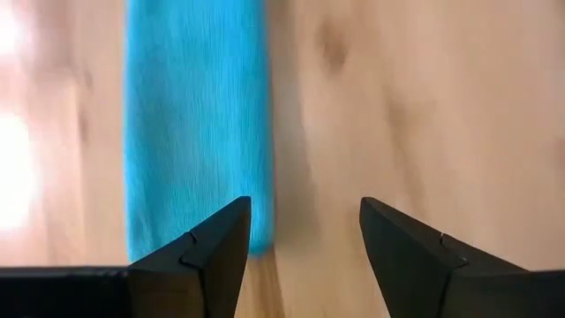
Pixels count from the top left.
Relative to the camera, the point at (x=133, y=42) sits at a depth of 20.2 cm.
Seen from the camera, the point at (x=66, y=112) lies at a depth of 21.4 cm.
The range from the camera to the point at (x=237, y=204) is 9.4 cm.
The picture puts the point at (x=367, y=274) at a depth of 17.9 cm.
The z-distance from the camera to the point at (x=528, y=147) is 17.9 cm.
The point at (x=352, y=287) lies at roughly 17.9 cm from the camera.
